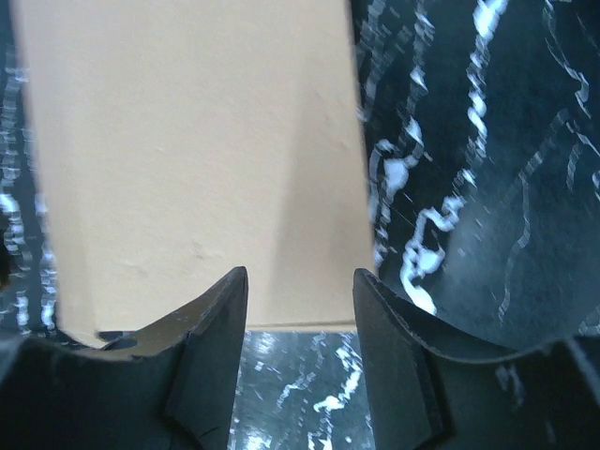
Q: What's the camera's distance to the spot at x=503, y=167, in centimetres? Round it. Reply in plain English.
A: In this image, the depth of the spot at x=503, y=167 is roughly 23 cm.
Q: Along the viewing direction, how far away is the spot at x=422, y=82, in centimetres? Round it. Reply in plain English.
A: The estimated depth of the spot at x=422, y=82 from the camera is 24 cm.
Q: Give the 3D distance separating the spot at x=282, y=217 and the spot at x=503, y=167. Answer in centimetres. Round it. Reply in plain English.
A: A string stretched from the spot at x=282, y=217 to the spot at x=503, y=167 would measure 15 cm.
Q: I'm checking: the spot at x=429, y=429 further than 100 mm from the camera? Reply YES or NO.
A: NO
